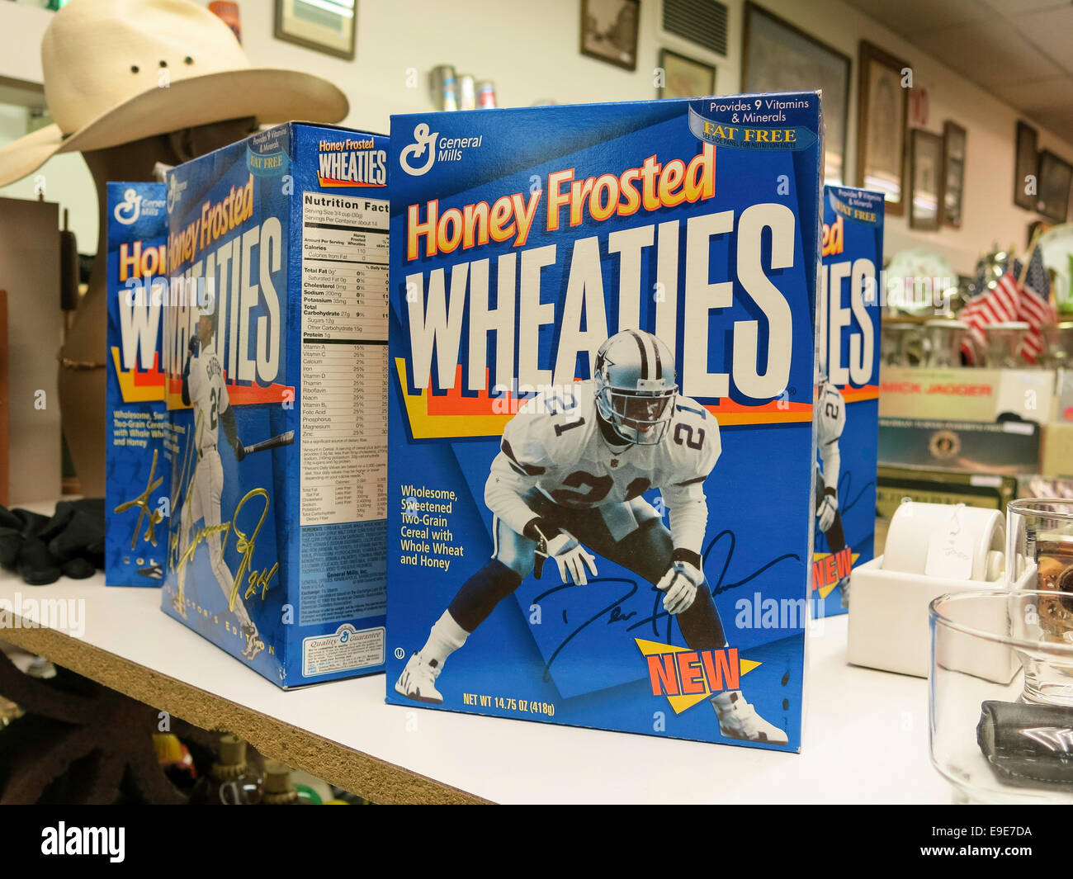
Tell me how wide the blue cereal box at (607,414) is. I need it in inches. Number only.

7.9

What is the real-world size of the blue cereal box at (607,414) at its longest, in inches? Number only.

11.6

